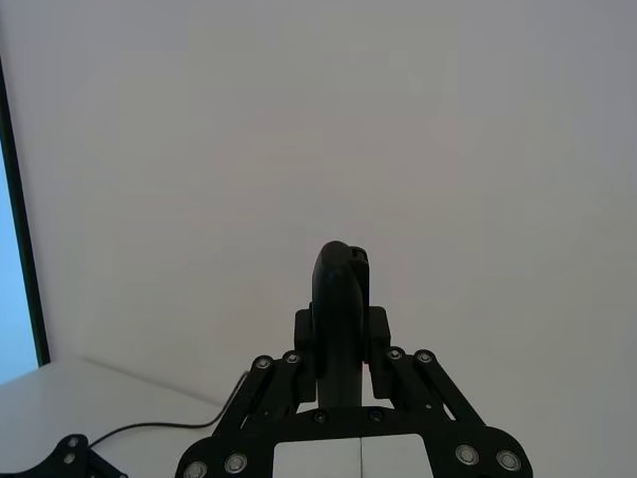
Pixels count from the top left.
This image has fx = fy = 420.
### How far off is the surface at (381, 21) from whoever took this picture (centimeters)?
The depth is 42.3 cm.

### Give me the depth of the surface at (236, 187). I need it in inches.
Around 21.7 in.

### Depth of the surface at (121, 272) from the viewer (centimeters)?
68.7 cm, roughly.

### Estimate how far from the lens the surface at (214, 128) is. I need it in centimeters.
54.4 cm.

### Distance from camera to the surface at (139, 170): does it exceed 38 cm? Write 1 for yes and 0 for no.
1

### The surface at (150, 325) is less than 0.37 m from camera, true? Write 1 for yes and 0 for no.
0

